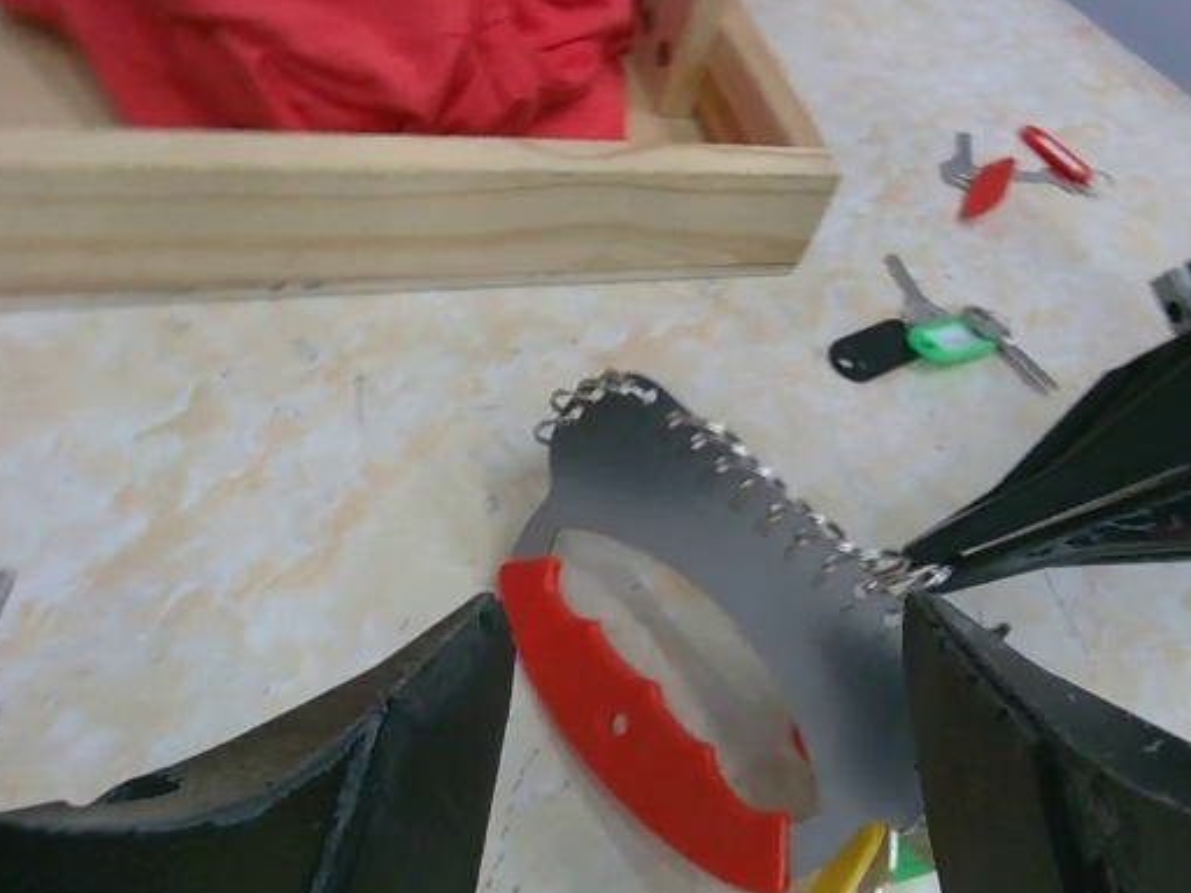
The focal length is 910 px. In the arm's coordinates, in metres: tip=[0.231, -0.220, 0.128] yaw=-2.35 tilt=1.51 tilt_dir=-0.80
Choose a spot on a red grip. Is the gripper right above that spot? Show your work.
Red grip: at (610, 710)
Going straight down, the gripper lands at: (596, 824)
Gap right in the image ≈ -0.001 m
Gap up in the image ≈ 0.024 m
Image right, in the arm's axes = (cos(yaw), sin(yaw)) = (cos(-2.35), sin(-2.35)) = (-0.703, -0.711)
Image up, in the arm's axes = (-sin(yaw), cos(yaw)) = (0.711, -0.703)
Move = gap right * image right + gap up * image up = -0.001 * (-0.703, -0.711) + 0.024 * (0.711, -0.703) = (0.018, -0.016) m
Target = tip + move = (0.231, -0.220) + (0.018, -0.016) = (0.249, -0.236) m
Distance to move = sqrt(0.018^2 + (-0.016)^2) = 0.024 m
Lined up (within 0.02 m)? 0.024 >= 0.02, so no
